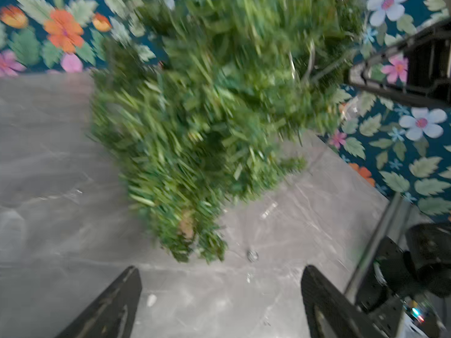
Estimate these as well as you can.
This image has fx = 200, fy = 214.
<question>whats the distance gripper tips -> the tree</question>
<answer>0.088 metres</answer>
